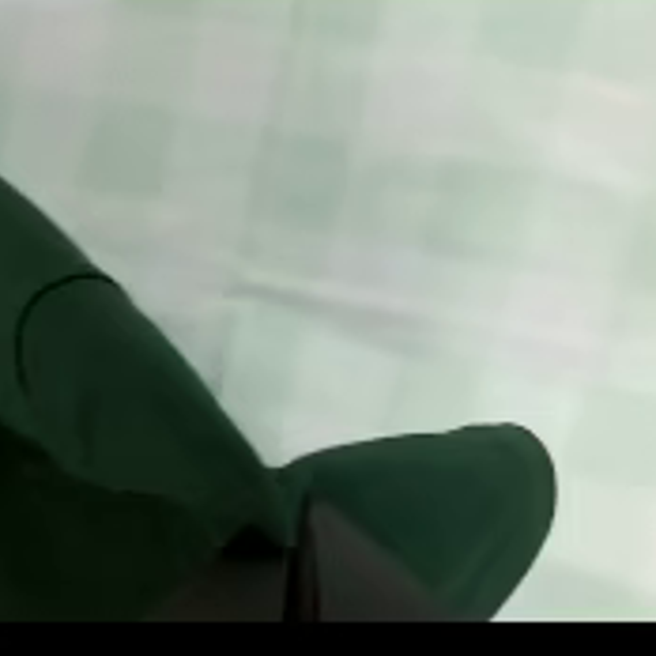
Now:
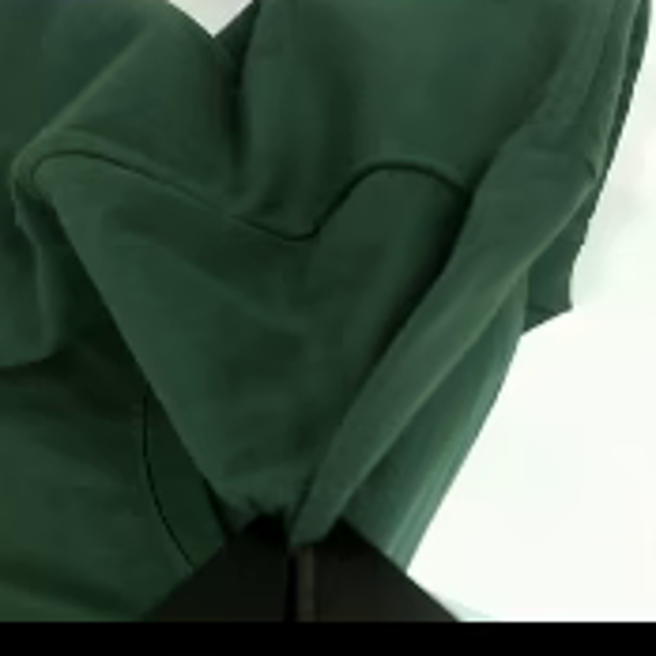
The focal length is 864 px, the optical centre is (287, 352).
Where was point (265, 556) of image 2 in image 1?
on the gripper
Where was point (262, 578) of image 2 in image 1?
on the gripper
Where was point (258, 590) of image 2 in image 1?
on the gripper
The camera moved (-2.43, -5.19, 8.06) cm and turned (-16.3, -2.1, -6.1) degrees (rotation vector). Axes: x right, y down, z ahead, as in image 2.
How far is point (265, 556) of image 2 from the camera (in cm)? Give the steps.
Same point in image 1: it moves with the camera, so can't triangulate
Depth by eye ≈ 15.6 cm
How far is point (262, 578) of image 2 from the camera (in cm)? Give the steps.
Same point in image 1: it moves with the camera, so can't triangulate
Depth by eye ≈ 14.7 cm
